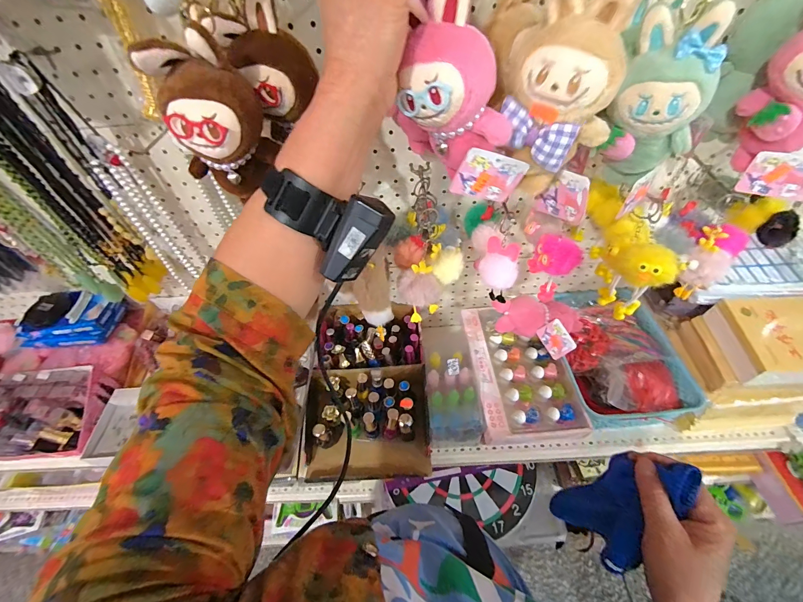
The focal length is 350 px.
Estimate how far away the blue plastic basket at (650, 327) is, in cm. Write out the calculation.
Edge pixels: (592, 290), (630, 427)
True size ≈ 27.4 cm
Apparent size = √((630 - 592)² + (427 - 290)²) = 142 px
Distance from the camera = focal length · true size / apparent size = 350 · 27.4 / 142 = 67.5 cm
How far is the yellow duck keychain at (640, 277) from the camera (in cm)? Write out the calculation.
Edge pixels: (597, 269), (682, 269)
True size ≈ 11.2 cm
Apparent size = 682 - 597 = 85 px
Distance from the camera = focal length · true size / apparent size = 350 · 11.2 / 85 = 46.1 cm
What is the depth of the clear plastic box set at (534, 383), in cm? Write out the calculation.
Edge pixels: (489, 307), (514, 443)
True size ≈ 26.3 cm
Apparent size = √((514 - 489)² + (443 - 307)²) = 138 px
Distance from the camera = focal length · true size / apparent size = 350 · 26.3 / 138 = 66.7 cm
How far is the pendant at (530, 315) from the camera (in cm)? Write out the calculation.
Edge pixels: (496, 319), (581, 324)
True size ≈ 16.5 cm
Apparent size = √((581 - 496)² + (324 - 319)²) = 85 px
Distance from the camera = focal length · true size / apparent size = 350 · 16.5 / 85 = 67.9 cm
